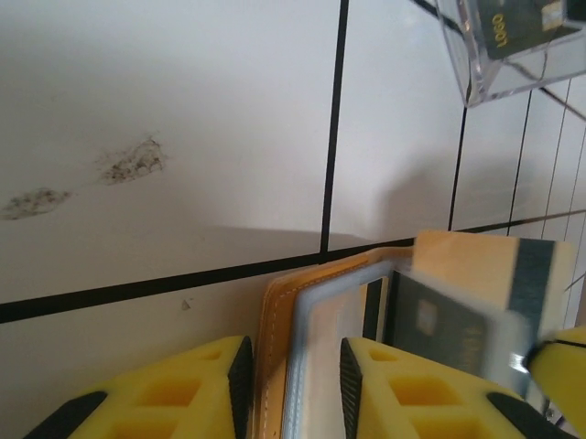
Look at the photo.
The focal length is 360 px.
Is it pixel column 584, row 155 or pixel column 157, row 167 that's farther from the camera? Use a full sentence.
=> Of pixel column 584, row 155 and pixel column 157, row 167, the one with the larger depth is pixel column 584, row 155.
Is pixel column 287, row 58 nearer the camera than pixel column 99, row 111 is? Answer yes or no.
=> No.
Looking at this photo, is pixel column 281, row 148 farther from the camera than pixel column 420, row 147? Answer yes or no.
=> No.
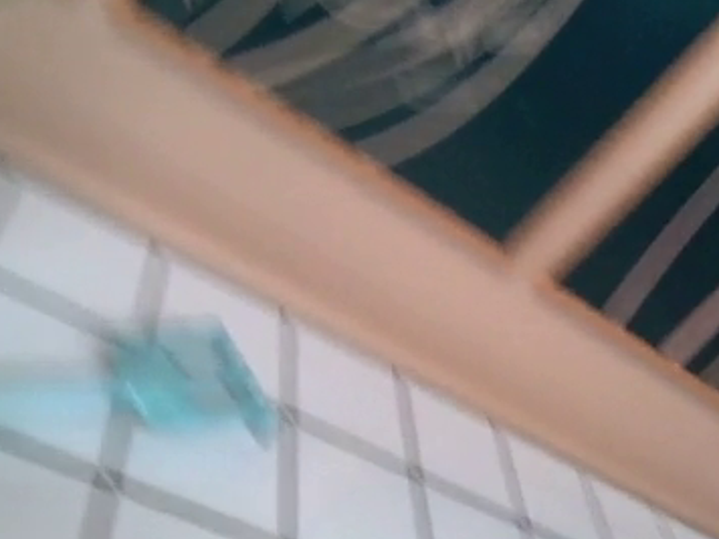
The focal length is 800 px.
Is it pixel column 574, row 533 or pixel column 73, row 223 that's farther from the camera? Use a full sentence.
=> Of pixel column 574, row 533 and pixel column 73, row 223, the one with the larger depth is pixel column 574, row 533.
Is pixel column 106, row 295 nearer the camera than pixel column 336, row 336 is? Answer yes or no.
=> Yes.
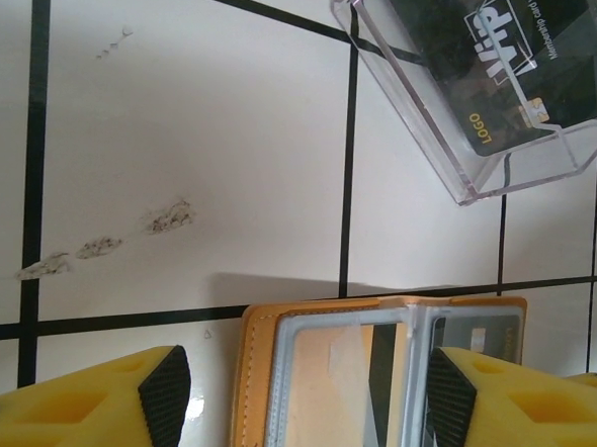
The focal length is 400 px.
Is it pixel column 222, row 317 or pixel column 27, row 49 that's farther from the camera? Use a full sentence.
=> Of pixel column 222, row 317 and pixel column 27, row 49, the one with the larger depth is pixel column 222, row 317.
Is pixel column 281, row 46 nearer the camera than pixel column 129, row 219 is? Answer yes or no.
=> No.
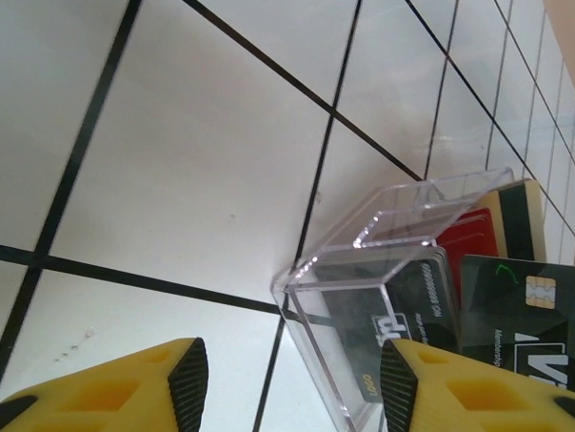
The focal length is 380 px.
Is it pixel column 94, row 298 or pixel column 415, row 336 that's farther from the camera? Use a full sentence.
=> Of pixel column 94, row 298 and pixel column 415, row 336, the one with the larger depth is pixel column 415, row 336.
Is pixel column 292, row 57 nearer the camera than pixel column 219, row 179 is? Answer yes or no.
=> No.
